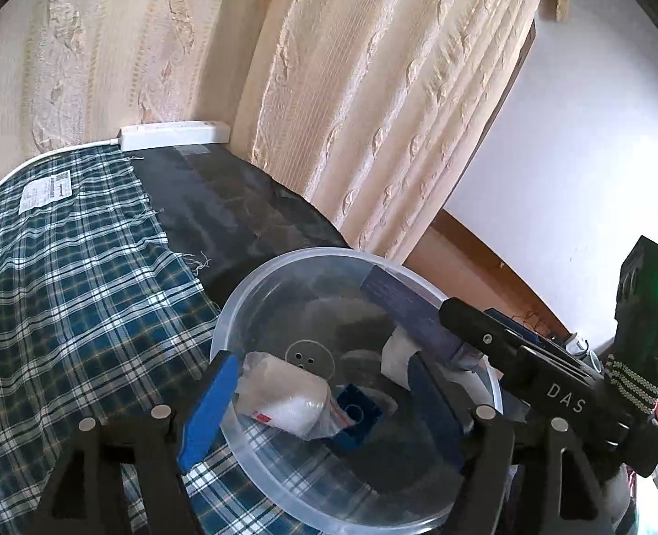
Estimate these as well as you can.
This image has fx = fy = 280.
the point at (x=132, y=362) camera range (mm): 137
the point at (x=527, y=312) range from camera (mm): 1984
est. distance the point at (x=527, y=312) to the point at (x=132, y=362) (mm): 2637
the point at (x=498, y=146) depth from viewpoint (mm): 1839
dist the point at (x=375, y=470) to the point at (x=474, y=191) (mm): 2445
